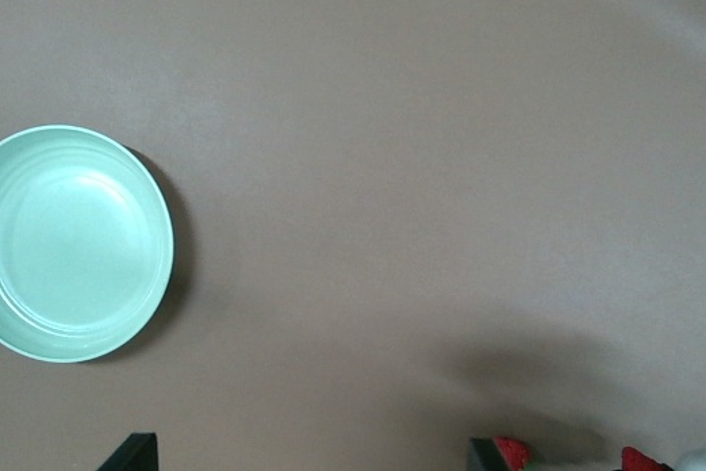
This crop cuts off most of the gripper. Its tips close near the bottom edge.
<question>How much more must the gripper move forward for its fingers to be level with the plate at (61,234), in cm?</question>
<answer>29.5 cm</answer>
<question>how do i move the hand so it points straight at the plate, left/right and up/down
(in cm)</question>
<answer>23.8 cm left and 6.6 cm up</answer>
